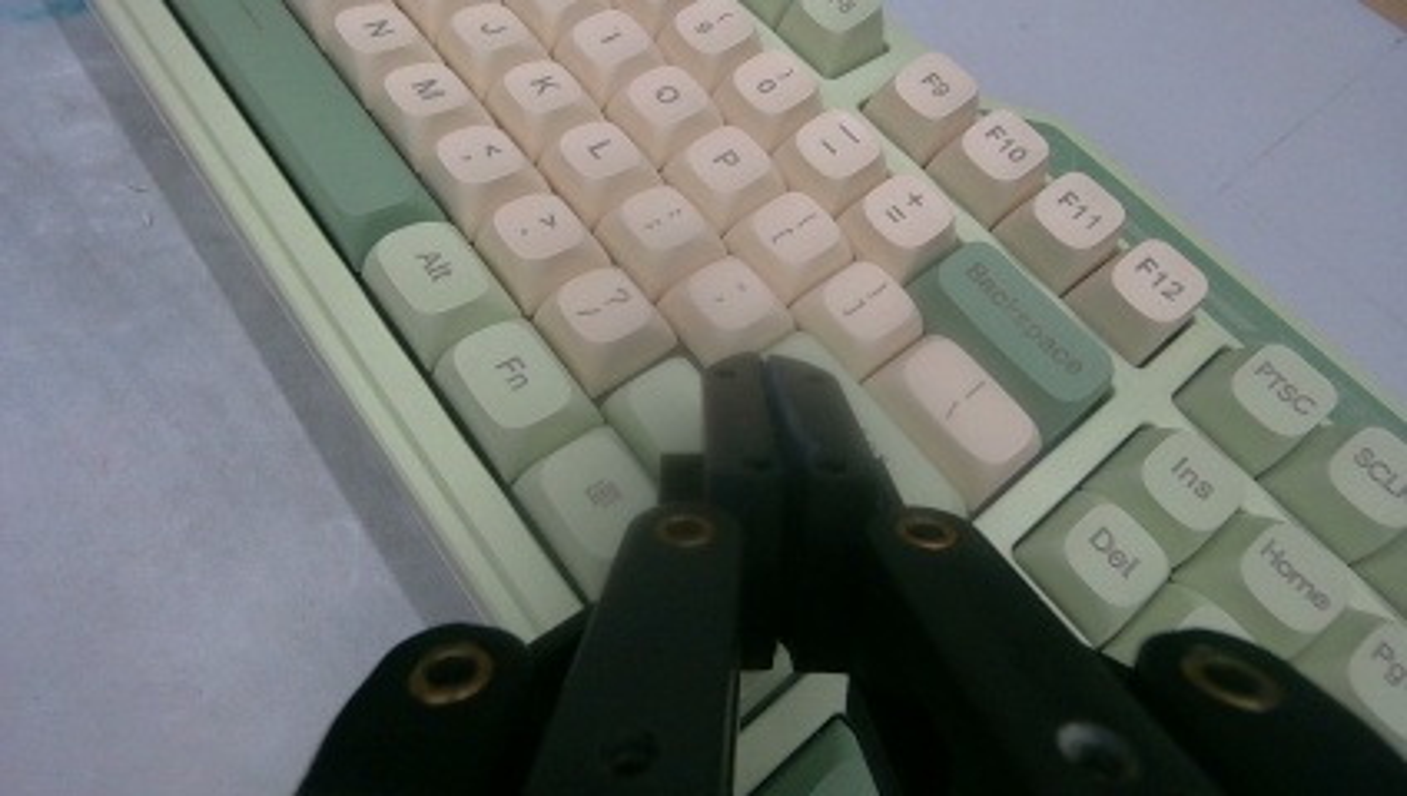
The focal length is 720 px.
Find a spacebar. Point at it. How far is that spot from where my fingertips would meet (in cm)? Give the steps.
Where the fingertips would meet: pixel (759, 439), depth ≈ 11.2 cm
Spacebar: pixel (360, 187), depth ≈ 12.1 cm
Forward = object depth − fingertip depth = 12.1 − 11.2 = 0.9 cm
Right of the fingertips ≈ -6.6 cm
Down from the fingertips ≈ -4.2 cm
Straight-line distance = √(forward² + right² + down²) = √(0.9² + (-6.6)² + (-4.2)²) = 7.9 cm
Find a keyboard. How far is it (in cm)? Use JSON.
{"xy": [565, 197], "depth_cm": 13.0}
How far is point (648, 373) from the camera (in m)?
0.11
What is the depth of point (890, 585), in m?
0.07
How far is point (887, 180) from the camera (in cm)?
14.1
